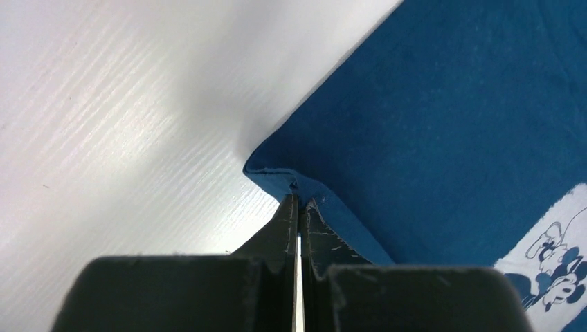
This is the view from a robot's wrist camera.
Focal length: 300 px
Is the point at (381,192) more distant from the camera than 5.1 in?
yes

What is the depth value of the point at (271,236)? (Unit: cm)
9.3 cm

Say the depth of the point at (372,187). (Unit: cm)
24.0 cm

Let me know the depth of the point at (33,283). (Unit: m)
0.190 m

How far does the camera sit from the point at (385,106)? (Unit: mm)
223 mm

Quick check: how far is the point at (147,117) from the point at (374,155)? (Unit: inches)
6.3 in

